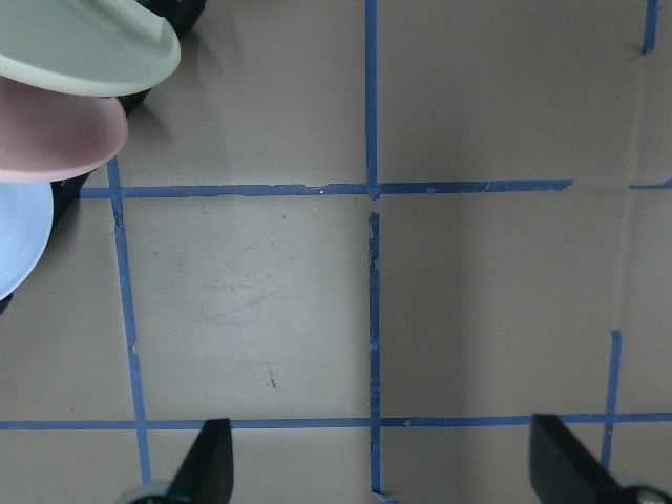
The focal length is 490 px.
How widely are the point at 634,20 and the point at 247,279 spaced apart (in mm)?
420

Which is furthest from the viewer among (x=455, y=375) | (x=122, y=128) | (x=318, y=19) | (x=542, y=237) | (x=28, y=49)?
(x=455, y=375)

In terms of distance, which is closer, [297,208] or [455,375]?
[297,208]

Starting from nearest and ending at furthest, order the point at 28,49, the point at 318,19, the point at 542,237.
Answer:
the point at 28,49 → the point at 318,19 → the point at 542,237

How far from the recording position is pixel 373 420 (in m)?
0.505

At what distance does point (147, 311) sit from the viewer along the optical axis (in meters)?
0.482

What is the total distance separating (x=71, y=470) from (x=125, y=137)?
36.7 cm

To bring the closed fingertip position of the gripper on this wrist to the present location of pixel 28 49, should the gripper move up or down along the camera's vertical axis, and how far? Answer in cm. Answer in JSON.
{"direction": "up", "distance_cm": 18.0}

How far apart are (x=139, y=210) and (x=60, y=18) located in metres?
0.171

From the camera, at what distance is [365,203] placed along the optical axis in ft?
1.507

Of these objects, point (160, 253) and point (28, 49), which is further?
point (160, 253)

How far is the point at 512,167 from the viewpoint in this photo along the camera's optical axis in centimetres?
45.1

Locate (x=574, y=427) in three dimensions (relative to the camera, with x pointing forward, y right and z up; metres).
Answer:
(0.505, 0.245, -0.181)

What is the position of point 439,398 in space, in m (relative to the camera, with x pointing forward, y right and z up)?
(0.500, 0.103, -0.148)

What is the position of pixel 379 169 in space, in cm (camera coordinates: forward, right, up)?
(45.3, 3.8, 7.9)

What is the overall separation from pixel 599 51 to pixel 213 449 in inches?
18.15

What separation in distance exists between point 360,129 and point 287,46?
97mm

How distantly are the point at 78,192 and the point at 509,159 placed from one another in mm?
404

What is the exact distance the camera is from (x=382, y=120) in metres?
0.444

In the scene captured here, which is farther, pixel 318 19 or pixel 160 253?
pixel 160 253

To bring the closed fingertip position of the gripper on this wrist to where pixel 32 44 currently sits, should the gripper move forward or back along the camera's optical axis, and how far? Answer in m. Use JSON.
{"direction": "forward", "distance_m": 0.138}

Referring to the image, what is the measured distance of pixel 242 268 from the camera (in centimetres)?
47.2

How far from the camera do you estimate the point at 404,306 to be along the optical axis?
0.480 metres

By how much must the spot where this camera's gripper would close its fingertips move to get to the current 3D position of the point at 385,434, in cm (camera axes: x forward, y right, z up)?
(34.8, 3.7, -13.0)

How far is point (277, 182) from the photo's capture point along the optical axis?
456 millimetres

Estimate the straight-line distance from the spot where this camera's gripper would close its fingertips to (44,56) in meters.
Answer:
0.296

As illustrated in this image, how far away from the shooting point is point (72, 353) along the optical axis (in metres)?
0.491
